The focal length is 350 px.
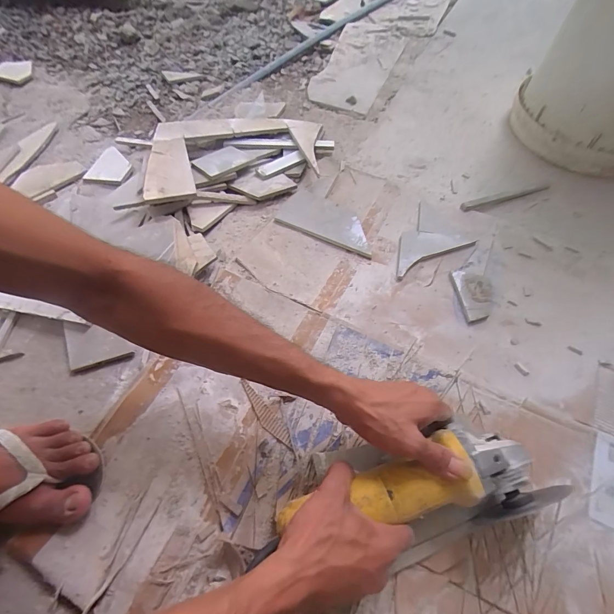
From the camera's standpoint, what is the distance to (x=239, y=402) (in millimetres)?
461

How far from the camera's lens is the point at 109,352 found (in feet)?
1.62

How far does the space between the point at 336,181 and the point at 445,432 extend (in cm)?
51.0

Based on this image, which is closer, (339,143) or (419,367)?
(419,367)

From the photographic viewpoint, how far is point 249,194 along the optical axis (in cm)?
67.1

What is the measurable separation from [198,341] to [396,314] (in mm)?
308

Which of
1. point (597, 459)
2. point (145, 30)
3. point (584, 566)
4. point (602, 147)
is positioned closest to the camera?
point (584, 566)

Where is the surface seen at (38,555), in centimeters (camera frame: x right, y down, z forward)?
(-28.2, 26.1, 36.7)

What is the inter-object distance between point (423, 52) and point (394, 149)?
43.9 centimetres

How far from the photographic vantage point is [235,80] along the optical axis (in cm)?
96.2

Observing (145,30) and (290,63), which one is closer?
(290,63)

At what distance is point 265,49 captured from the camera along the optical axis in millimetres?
1066

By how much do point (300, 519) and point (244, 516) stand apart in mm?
130

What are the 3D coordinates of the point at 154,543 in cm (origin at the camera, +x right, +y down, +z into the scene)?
(-16.4, 25.4, 37.7)

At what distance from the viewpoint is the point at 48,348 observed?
1.692 ft

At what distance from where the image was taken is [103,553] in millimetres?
370

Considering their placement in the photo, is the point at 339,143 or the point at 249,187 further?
the point at 339,143

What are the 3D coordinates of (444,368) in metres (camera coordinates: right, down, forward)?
(0.188, 0.084, 0.476)

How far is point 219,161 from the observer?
0.68 metres

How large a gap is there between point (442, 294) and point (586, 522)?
12.52 inches

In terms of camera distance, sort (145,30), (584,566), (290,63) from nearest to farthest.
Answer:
(584,566) < (290,63) < (145,30)

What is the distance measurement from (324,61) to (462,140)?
476 mm

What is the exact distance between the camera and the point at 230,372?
35.0 centimetres
